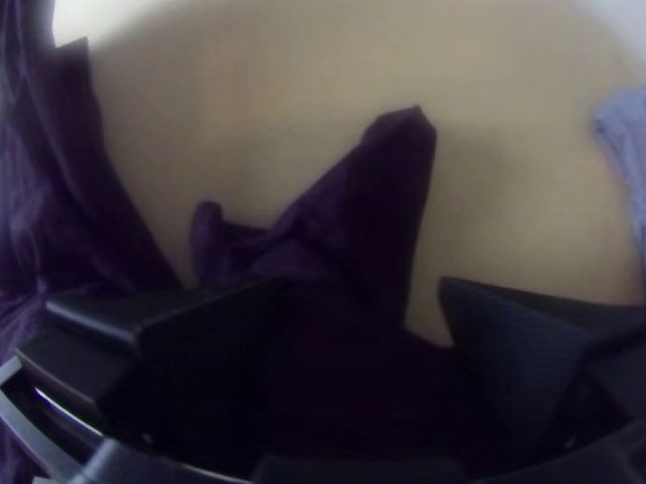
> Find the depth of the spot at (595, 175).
approximately 162 mm
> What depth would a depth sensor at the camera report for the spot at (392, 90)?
approximately 171 mm
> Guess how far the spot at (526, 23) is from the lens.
approximately 168 mm
